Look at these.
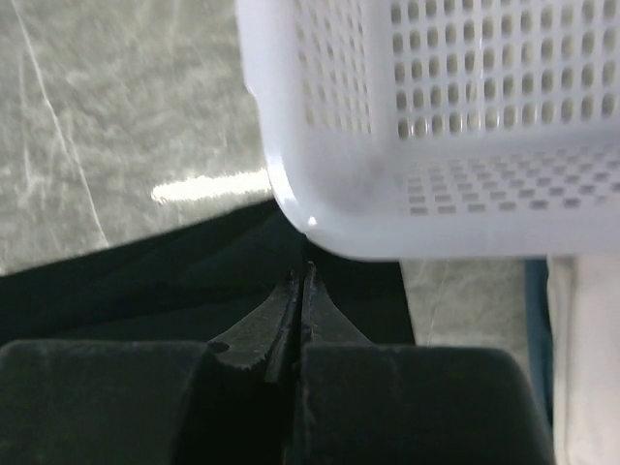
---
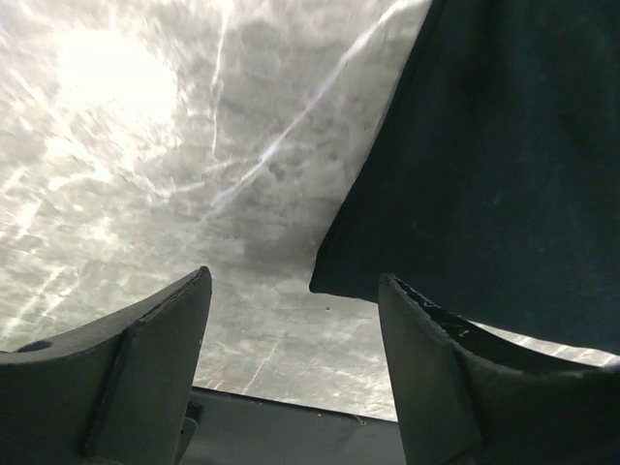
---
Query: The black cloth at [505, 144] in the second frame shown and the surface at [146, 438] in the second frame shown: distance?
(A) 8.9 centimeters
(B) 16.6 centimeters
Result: B
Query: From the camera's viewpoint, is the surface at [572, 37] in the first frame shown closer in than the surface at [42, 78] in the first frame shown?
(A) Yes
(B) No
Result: A
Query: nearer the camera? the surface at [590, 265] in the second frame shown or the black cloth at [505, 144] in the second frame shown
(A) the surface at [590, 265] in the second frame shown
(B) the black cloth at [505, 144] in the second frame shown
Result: B
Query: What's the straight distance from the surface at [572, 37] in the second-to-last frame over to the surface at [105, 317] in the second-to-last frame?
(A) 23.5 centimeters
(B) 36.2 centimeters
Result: B
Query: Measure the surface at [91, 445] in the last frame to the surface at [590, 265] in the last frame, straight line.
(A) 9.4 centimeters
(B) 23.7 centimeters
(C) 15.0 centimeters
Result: B
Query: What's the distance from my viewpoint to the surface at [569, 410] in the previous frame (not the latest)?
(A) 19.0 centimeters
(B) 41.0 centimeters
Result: A
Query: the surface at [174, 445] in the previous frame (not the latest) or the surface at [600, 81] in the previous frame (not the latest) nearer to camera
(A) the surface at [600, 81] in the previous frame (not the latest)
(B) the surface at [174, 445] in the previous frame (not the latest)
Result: B
